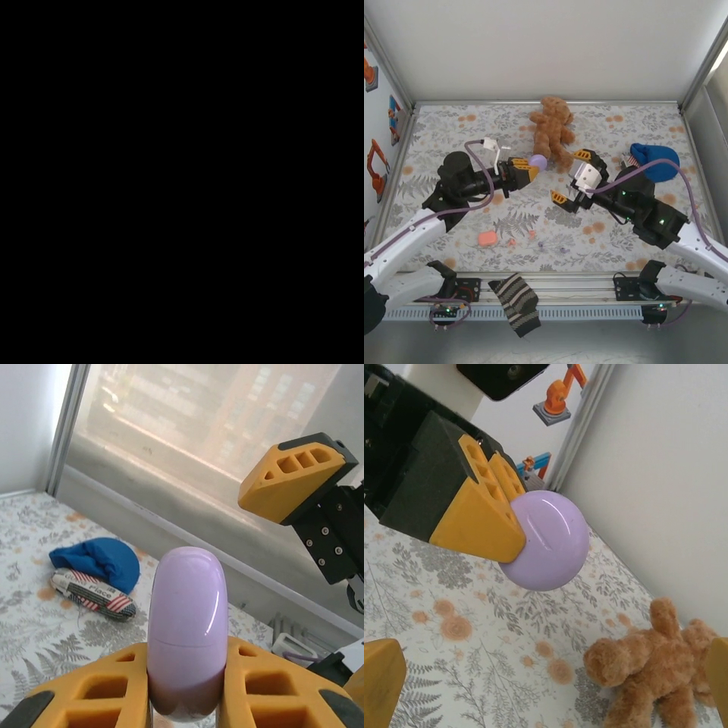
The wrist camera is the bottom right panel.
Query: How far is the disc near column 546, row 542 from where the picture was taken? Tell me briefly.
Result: 14 centimetres.
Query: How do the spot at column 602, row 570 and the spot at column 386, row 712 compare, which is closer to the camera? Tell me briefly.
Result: The spot at column 386, row 712 is closer to the camera.
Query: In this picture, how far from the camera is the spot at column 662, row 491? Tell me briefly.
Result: Roughly 71 centimetres from the viewpoint.
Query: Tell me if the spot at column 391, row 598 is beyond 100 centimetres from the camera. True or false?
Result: false
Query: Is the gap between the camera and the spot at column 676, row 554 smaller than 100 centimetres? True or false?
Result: true
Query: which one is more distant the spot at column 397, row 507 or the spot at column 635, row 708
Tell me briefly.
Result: The spot at column 635, row 708 is further away.
